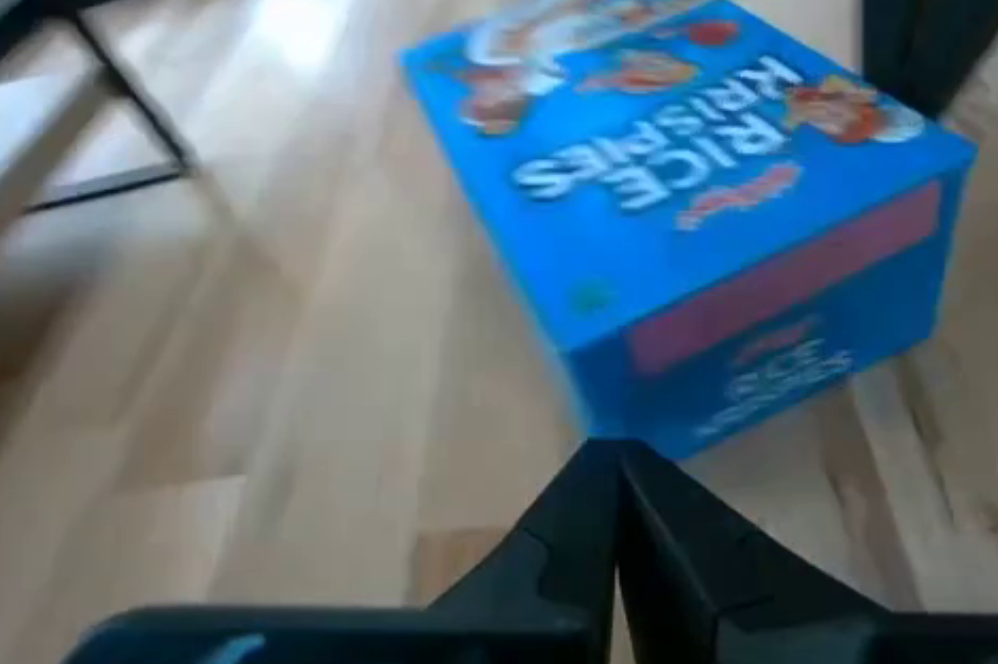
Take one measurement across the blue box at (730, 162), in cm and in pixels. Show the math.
Physical span ~ 7.3 cm
Edges: (509, 273), (876, 89)
Apparent span = sqrt((876 - 509)**2 + (273 - 89)**2) = 411 px
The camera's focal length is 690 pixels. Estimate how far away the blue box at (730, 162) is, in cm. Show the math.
Depth = focal length * physical span / apparent span = 690 * 7.3 / 411 = 12.3 cm
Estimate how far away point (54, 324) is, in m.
0.220
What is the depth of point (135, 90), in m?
0.244
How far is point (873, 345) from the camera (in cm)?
13.2
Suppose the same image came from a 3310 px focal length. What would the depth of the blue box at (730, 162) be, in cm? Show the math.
Depth = focal length * physical span / apparent span = 3310 * 7.3 / 411 = 58.8 cm
